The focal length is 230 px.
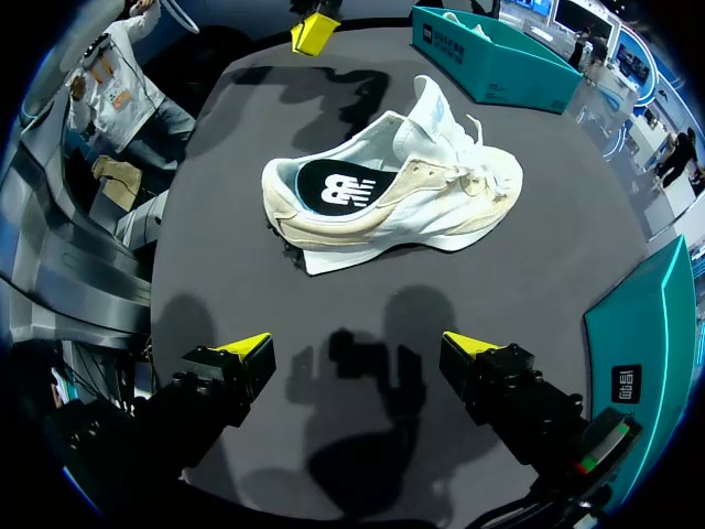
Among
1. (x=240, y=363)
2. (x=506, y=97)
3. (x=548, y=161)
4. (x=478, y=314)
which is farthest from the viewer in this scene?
(x=506, y=97)

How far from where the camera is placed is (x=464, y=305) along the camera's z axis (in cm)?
22.2

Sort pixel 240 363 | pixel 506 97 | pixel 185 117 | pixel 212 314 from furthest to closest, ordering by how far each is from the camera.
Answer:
pixel 185 117 → pixel 506 97 → pixel 212 314 → pixel 240 363

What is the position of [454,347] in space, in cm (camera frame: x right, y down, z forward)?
(4.5, 4.3, 9.5)

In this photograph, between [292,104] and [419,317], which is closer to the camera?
[419,317]

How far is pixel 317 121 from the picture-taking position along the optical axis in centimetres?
34.2

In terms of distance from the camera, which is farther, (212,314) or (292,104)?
(292,104)

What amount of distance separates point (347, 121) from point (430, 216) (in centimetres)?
24.5

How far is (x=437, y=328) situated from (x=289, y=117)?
1.331 ft

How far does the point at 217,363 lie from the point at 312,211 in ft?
0.439

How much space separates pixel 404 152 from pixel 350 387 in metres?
0.212

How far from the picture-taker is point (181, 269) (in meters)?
0.268

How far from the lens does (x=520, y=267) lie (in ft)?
0.748

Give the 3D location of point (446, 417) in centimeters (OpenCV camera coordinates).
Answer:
(9.0, 16.6, 18.2)

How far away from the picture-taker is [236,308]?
242 millimetres

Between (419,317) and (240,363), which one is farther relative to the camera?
(419,317)

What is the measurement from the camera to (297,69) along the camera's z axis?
44.1 centimetres

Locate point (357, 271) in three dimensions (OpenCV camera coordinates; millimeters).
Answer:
(0, 19, 246)

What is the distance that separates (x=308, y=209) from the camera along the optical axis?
0.174 metres

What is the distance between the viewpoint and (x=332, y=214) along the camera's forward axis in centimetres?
18.2

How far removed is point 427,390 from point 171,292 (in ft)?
1.163

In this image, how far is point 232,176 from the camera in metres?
0.317

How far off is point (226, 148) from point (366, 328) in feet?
1.265
